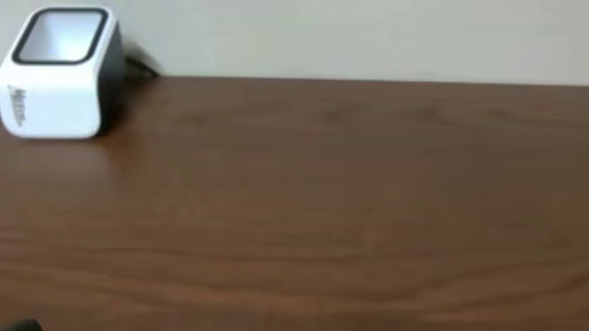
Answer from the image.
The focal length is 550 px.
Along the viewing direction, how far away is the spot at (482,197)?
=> 41.6 cm
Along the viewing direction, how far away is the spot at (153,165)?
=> 46.1 cm
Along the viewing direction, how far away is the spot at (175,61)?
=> 62.1 cm
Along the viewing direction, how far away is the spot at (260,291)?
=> 33.7 cm
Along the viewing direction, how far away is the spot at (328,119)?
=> 53.2 cm
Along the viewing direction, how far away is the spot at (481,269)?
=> 34.9 cm
